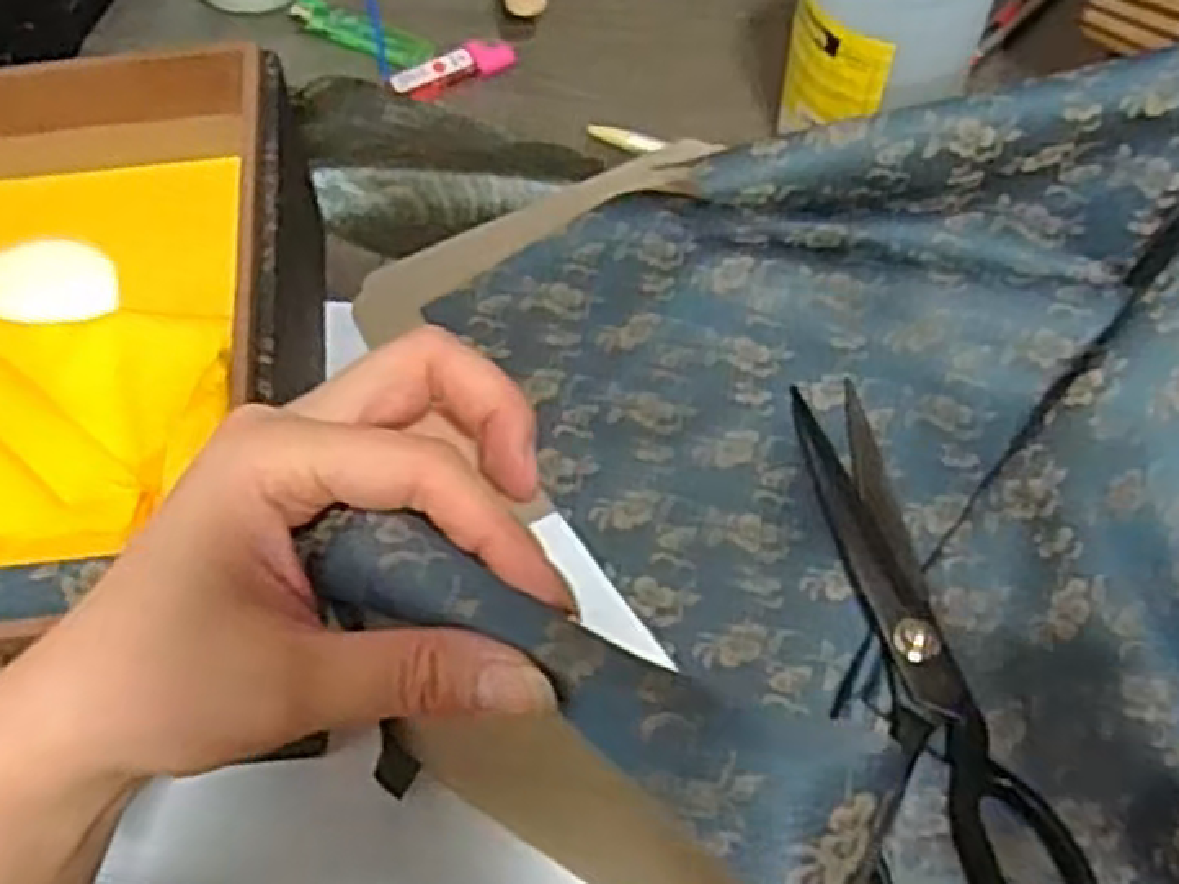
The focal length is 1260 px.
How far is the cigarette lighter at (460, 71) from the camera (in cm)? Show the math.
Edges: (392, 90), (513, 47)
Real size ~ 6.6 cm
Size in the image = sqrt((513 - 392)**2 + (90 - 47)**2) = 128 px
Distance from the camera = focal length * real size / size in the image = 1260 * 6.6 / 128 = 65.0 cm
